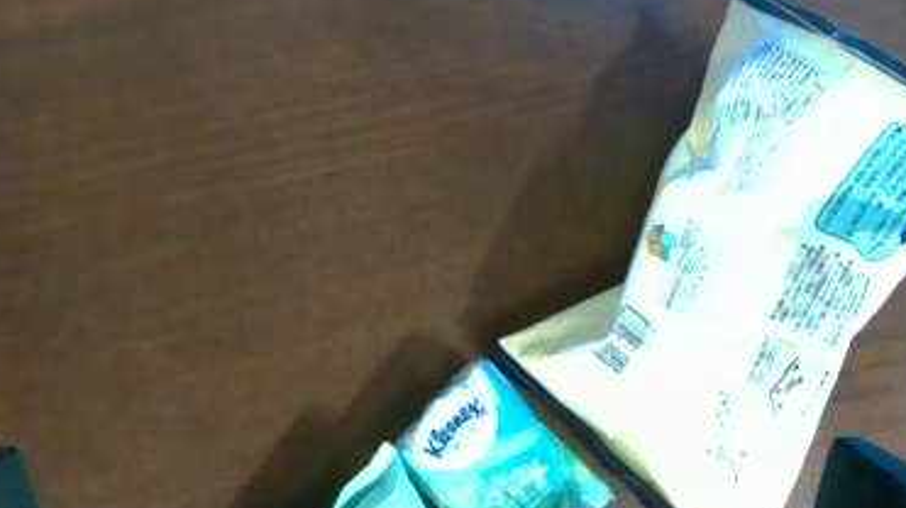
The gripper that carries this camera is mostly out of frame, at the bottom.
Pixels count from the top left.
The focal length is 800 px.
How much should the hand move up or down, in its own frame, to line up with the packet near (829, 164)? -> 0.058 metres down
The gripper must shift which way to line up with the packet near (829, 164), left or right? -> Right
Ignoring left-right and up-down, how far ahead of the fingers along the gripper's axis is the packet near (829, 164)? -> ~0.238 metres
